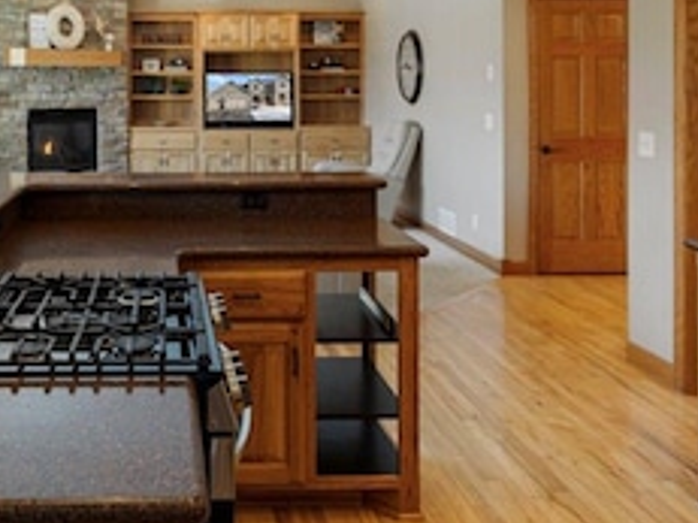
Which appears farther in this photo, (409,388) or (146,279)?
(409,388)

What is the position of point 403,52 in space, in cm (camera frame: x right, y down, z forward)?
(50, -200, 886)

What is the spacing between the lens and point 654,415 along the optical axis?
425cm

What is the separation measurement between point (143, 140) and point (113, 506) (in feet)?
29.0

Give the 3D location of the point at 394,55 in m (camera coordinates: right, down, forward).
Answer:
(0.43, -2.06, 9.22)

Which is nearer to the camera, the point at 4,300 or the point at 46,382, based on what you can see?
the point at 46,382

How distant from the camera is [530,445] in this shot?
383cm

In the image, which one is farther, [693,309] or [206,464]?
[693,309]

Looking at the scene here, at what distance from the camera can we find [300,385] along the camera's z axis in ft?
9.58

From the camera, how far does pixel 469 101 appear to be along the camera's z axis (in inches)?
294

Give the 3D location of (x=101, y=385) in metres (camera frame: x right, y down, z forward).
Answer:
(-0.41, 0.20, 1.50)

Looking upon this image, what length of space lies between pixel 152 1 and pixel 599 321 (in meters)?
6.13

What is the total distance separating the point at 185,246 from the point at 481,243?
491 cm

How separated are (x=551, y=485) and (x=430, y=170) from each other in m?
5.25

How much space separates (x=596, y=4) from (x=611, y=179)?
4.17ft

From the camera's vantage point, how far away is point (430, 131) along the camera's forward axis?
330 inches

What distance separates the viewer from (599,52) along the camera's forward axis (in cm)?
698

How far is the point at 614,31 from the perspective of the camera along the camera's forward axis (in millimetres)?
6974

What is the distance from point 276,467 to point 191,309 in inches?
42.7

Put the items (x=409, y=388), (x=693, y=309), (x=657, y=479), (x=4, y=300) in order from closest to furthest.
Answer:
(x=4, y=300) < (x=409, y=388) < (x=657, y=479) < (x=693, y=309)

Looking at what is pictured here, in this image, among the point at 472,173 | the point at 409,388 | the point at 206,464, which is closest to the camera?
the point at 206,464

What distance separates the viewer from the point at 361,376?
3.46 metres

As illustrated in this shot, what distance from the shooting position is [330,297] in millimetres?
3427
